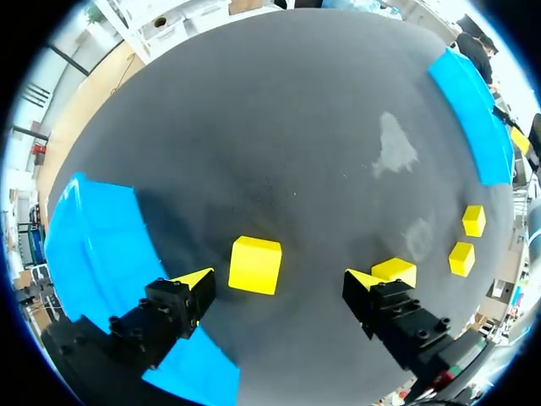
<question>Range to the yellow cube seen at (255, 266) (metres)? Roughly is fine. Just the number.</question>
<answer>0.10</answer>
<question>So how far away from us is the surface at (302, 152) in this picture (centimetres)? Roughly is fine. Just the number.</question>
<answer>14</answer>
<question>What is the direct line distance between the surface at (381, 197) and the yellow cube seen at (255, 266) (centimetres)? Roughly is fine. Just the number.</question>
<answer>12</answer>
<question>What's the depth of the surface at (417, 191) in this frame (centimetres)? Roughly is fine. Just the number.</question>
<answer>14</answer>
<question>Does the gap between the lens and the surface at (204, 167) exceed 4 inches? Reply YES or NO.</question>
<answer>YES</answer>
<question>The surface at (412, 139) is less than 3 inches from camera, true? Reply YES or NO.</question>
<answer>NO</answer>
